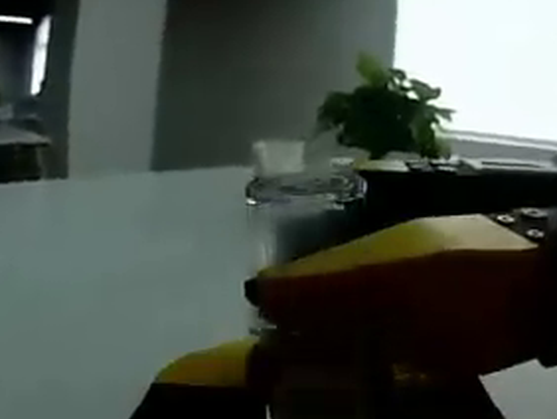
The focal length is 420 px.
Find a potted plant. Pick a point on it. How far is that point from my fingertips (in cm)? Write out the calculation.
Where the fingertips would meet: pixel (304, 315), depth: about 12.4 cm
Potted plant: pixel (392, 115), depth: about 103.4 cm
Forward = object depth - fingertip depth = 103.4 - 12.4 = 91.0 cm
Right of the fingertips: about 20.1 cm
Down from the fingertips: about -14.7 cm
Straight-line distance = sqrt(forward^2 + right^2 + down^2) = sqrt(91.0^2 + 20.1^2 + (-14.7)^2) = 94.3 cm
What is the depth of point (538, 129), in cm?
215.3
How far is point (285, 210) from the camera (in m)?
0.082
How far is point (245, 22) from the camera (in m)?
3.208
